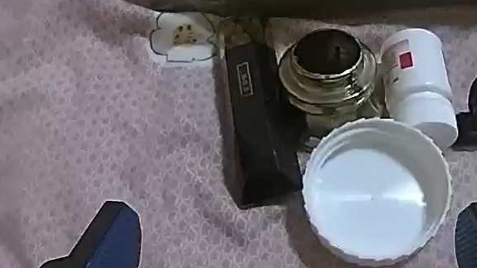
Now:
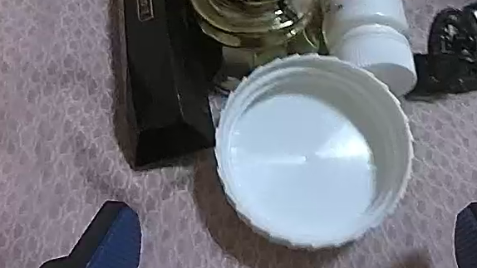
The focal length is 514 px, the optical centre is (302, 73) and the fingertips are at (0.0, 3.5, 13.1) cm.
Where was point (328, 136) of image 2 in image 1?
[388, 179]
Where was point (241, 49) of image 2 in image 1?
[321, 116]
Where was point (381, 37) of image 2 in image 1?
[429, 102]
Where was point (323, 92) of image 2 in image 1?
[384, 146]
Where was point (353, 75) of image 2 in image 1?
[406, 133]
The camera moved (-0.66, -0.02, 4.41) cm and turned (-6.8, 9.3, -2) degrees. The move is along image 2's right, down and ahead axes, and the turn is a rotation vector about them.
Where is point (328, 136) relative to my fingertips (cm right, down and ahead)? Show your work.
In image 1: (388, 179)
Lens distortion: too large to triangulate
Estimated depth ≈ 13.6 cm
Right of the camera = (x − centre x) × depth / focal length = (328 − 302) × 13.6 / 514 = 0.7 cm
Down from the camera = (y − centre y) × depth / focal length = (136 − 73) × 13.6 / 514 = 1.7 cm
From the fingertips = (right, down, depth) − fingertips = (0.7, 1.7, 13.6) − (0.0, 3.5, 13.1) = (0.7, -1.8, 0.5) cm
Between the fingers? maybe
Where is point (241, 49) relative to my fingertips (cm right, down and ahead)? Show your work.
In image 1: (321, 116)
Lens distortion: small
With the camera's turn undone = (321, 116) rotated by (6.8, -9.3, 2) degrees = (237, 54)
Parallax in y = 54 − 49 = 5 px, too small to triangulate
Estimated depth ≈ 14.0 cm
Right of the camera = (x − centre x) × depth / focal length = (241 − 302) × 14.0 / 514 = -1.7 cm
Down from the camera = (y − centre y) × depth / focal length = (49 − 73) × 14.0 / 514 = -0.7 cm
From the fingertips = (right, down, depth) − fingertips = (-1.7, -0.7, 14.0) − (0.0, 3.5, 13.1) = (-1.7, -4.2, 0.9) cm
Between the fingers? no
